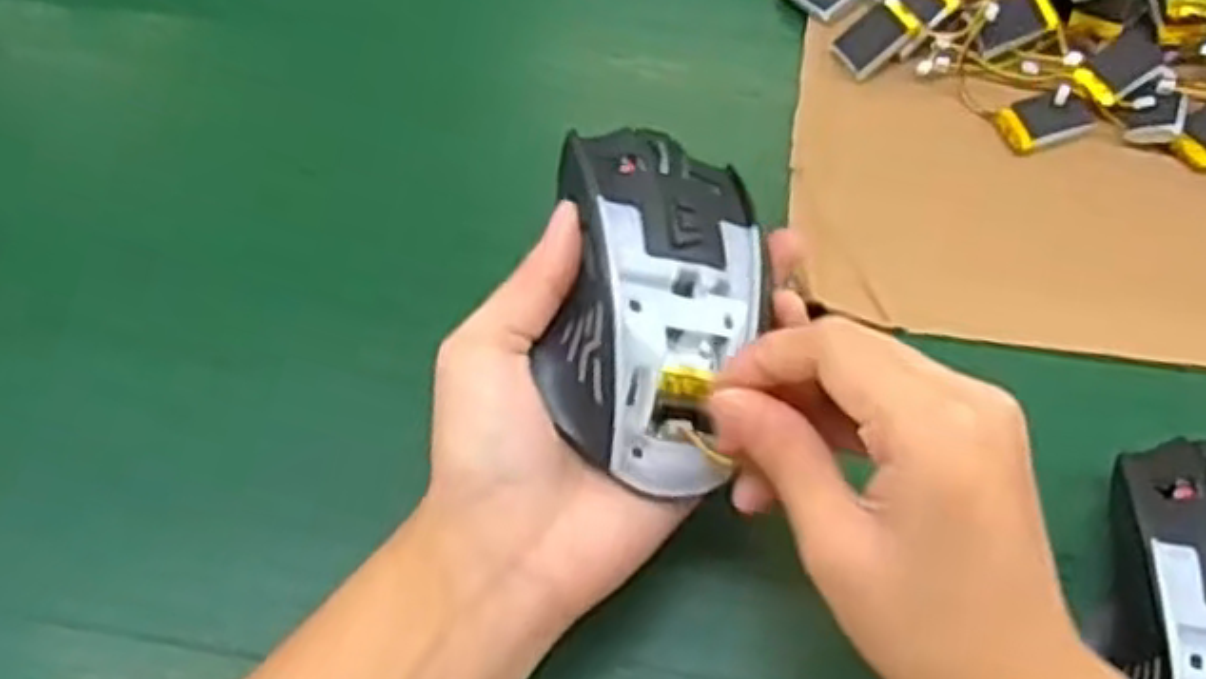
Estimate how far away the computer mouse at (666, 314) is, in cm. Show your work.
Endpoints: (677, 142), (626, 489)
Actual size ≈ 10.2 cm
Size in the image = √((677 - 626)² + (489 - 142)²) = 351 px
Focal length ≈ 1230 px
Distance = focal length × actual size / size in the image = 1230 × 10.2 / 351 = 35.7 cm
